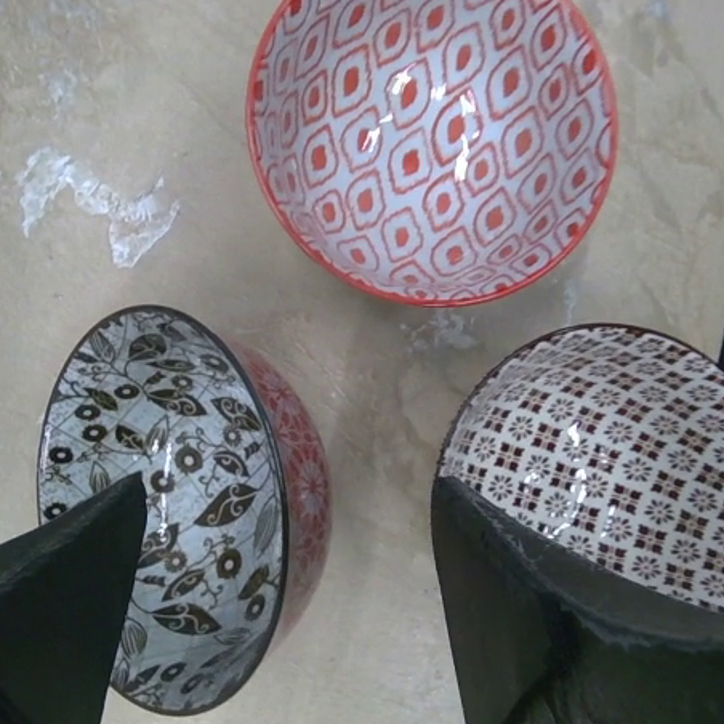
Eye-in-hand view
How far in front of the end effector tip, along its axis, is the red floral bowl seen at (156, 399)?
7.0 centimetres
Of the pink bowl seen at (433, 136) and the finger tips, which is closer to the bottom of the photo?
the finger tips
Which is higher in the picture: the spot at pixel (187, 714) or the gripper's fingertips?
the gripper's fingertips
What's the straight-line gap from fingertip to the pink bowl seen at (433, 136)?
15.7 centimetres
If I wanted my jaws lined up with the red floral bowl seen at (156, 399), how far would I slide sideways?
5.2 centimetres to the left
